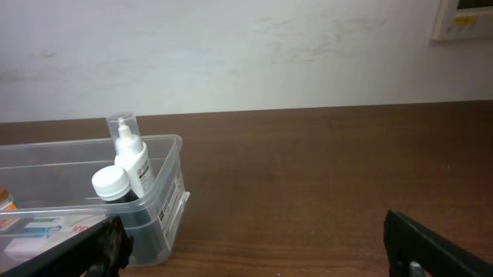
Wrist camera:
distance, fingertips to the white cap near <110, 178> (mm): 187
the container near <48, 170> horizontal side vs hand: left
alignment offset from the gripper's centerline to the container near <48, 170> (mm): left 279, down 117
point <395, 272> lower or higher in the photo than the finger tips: lower
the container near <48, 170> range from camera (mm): 352
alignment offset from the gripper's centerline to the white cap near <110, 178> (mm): left 126, down 60
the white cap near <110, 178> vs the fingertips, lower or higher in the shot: higher
